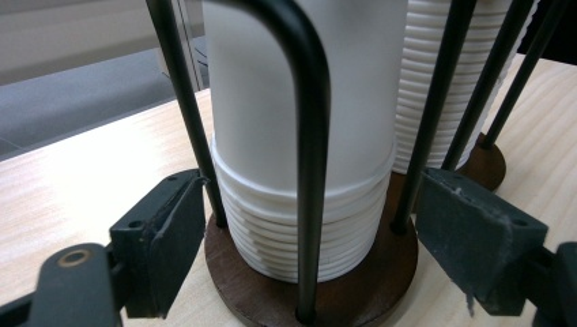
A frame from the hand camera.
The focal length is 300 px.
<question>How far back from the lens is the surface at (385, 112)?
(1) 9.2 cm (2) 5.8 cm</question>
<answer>1</answer>
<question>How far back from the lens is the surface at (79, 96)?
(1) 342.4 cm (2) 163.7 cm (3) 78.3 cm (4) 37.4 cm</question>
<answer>2</answer>
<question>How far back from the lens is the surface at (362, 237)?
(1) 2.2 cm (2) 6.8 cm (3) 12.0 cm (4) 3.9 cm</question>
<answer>3</answer>
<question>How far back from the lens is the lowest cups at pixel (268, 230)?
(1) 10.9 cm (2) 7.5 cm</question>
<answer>1</answer>
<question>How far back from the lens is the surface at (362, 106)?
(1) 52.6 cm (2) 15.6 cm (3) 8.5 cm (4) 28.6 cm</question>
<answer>3</answer>
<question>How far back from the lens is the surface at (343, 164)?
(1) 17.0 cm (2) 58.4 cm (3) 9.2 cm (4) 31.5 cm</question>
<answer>3</answer>
